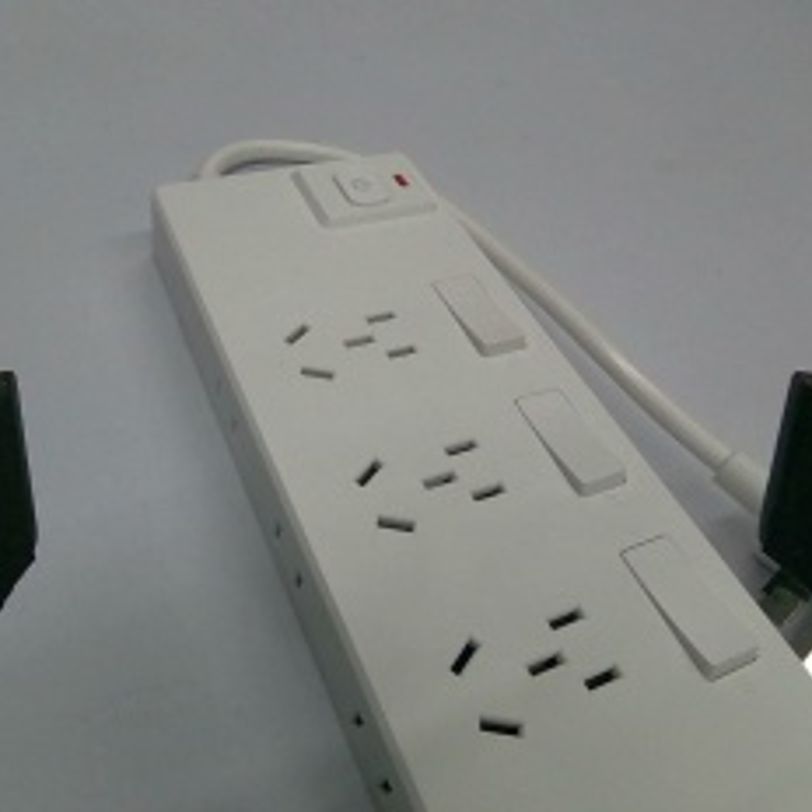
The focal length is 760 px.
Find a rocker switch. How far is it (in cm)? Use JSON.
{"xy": [572, 442], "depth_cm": 18.0}
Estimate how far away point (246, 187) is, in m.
0.231
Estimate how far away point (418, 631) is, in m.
0.147
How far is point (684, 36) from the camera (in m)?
0.398
